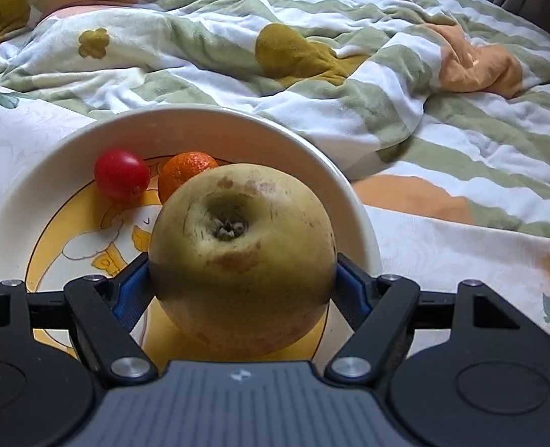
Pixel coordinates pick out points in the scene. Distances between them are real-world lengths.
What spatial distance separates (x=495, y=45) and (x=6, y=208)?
0.83m

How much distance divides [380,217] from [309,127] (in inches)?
8.28

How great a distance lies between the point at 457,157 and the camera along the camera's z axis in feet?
1.61

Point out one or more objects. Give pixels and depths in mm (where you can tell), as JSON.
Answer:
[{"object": "bowl", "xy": [355, 213], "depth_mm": 174}, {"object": "yellow-green apple", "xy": [242, 258], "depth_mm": 99}, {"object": "tomato", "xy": [122, 173], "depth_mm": 187}, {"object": "tangerine", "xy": [184, 167]}]

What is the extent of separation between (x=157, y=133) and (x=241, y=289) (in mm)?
141

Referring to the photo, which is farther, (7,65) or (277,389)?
(7,65)

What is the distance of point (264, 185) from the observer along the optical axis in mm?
108

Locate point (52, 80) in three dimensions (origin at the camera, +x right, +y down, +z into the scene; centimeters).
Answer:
(-38.4, -23.9, 53.1)

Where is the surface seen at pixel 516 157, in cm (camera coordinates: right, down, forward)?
(38.5, -8.8, 49.8)

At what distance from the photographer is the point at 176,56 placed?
21.93 inches

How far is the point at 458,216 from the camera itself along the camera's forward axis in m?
0.38

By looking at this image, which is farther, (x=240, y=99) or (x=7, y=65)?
(x=7, y=65)

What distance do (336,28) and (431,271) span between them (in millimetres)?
591

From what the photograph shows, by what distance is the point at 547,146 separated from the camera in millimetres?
505

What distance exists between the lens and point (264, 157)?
202mm

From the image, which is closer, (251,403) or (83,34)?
(251,403)

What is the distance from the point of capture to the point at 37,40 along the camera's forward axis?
1.804 ft

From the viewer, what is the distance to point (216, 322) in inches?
4.12
